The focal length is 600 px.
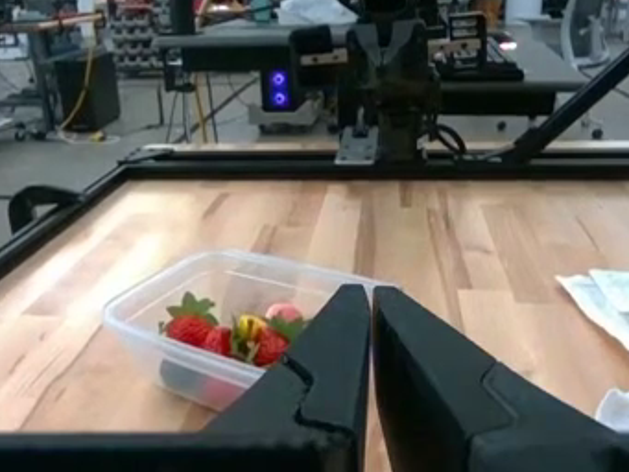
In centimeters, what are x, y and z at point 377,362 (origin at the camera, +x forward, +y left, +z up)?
(9.3, -1.0, -1.9)

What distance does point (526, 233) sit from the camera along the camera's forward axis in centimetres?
69.0

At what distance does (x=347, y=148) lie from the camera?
0.880 metres

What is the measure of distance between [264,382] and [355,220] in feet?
2.241

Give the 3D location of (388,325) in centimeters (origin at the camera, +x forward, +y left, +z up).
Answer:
(8.8, -1.1, -1.3)

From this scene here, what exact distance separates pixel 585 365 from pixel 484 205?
34.5 cm

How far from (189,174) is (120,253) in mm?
265

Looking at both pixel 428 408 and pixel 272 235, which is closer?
pixel 428 408

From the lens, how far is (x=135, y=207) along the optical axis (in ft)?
2.743

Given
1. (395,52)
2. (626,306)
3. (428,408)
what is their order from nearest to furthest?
(428,408), (626,306), (395,52)

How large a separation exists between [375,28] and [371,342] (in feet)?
2.233

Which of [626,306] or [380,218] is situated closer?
[626,306]

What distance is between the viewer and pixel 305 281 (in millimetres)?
516

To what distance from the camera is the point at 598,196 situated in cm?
78.5

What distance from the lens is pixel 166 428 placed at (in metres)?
0.423

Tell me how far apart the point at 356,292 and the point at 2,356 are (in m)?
0.500

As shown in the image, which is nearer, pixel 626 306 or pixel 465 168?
pixel 626 306

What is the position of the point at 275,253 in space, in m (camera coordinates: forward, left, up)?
(0.676, 0.044, -0.019)

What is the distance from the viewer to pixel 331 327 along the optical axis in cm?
8.6

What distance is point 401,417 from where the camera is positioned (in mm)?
83

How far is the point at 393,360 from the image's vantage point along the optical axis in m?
0.085

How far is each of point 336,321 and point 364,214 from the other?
68.1 centimetres

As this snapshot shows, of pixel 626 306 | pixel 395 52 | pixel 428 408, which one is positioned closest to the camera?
pixel 428 408
